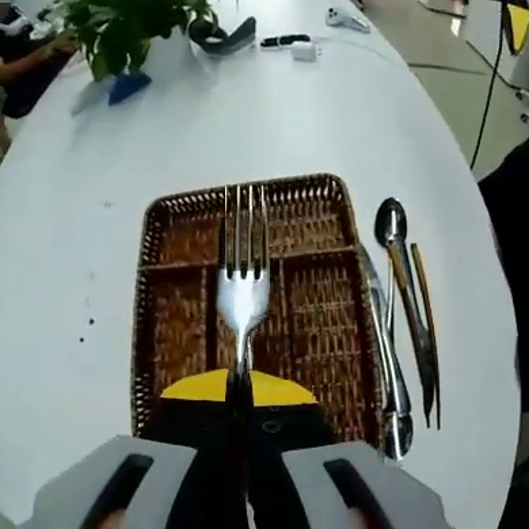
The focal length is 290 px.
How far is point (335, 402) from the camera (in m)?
0.255
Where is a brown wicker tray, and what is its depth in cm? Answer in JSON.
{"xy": [314, 341], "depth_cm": 29.1}
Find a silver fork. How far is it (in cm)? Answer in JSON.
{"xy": [244, 273], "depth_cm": 13.3}
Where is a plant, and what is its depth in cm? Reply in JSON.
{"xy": [118, 12], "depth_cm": 38.3}
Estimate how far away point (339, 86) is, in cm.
47.0
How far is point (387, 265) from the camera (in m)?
0.314
